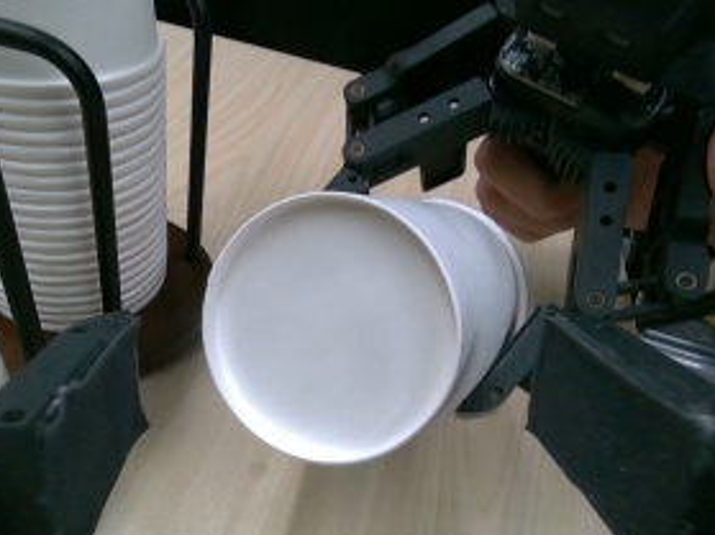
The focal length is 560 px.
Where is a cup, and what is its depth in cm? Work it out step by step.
Pixel: (367, 303)
Edge pixels: (365, 195), (365, 459)
Size in the image = 459 - 195 = 264 px
Actual size ~ 5.1 cm
Distance = focal length * actual size / size in the image = 560 * 5.1 / 264 = 10.8 cm
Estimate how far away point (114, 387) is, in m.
0.089
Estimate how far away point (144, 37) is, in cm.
16.8
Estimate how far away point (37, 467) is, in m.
0.067
